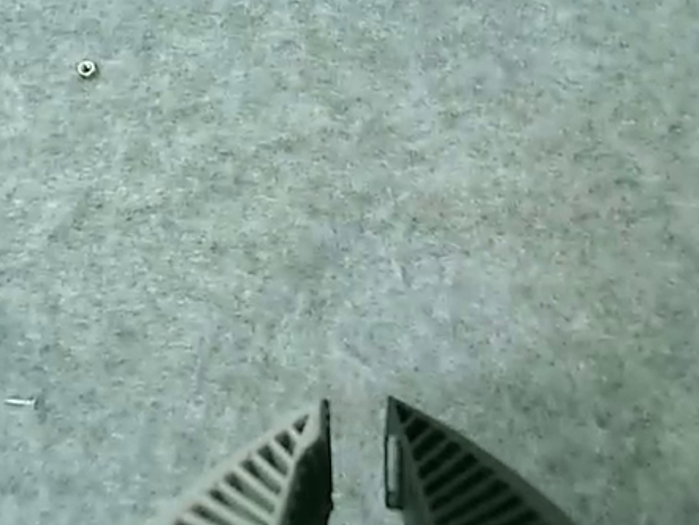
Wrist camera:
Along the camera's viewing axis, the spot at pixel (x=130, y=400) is 194 millimeters out.
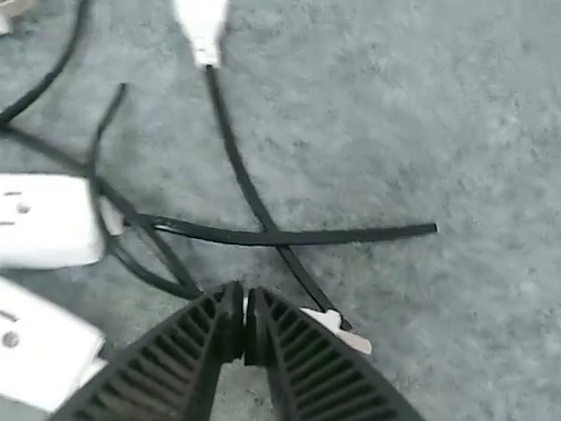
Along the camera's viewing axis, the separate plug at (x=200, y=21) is 223 millimeters out.
